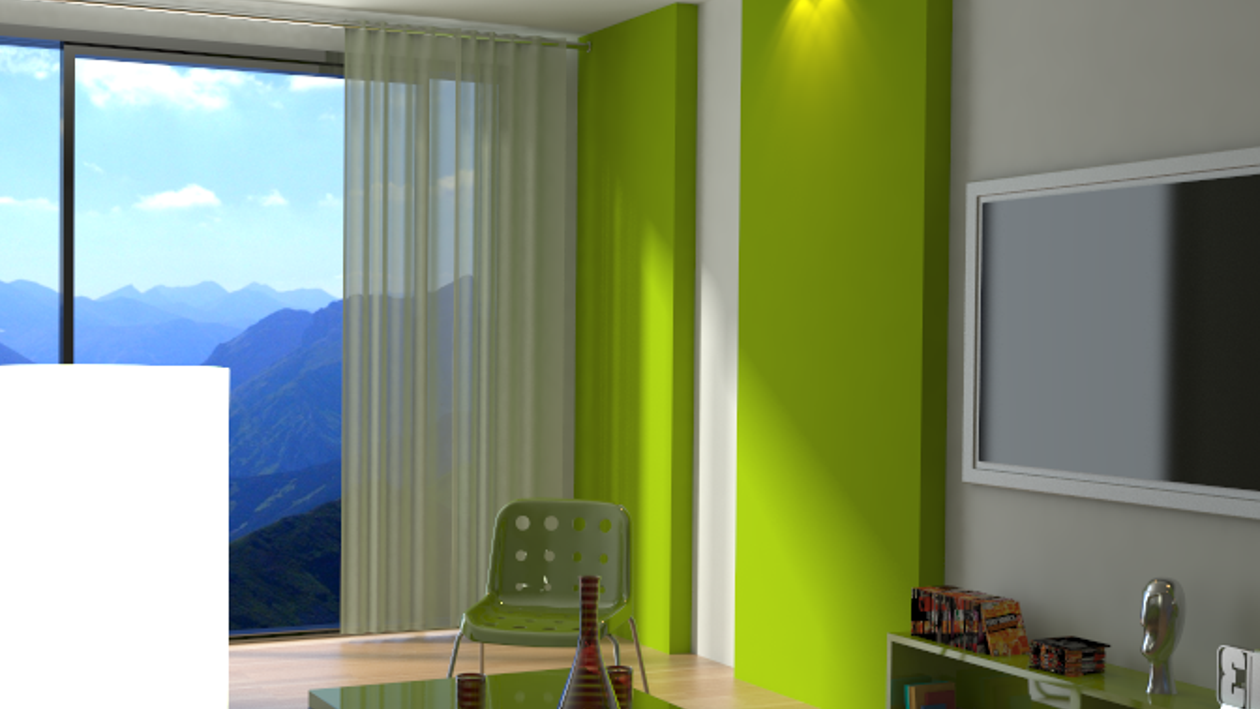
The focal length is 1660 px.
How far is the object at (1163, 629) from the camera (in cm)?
430.7
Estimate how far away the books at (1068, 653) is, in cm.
458.7
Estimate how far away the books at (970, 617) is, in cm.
495.6
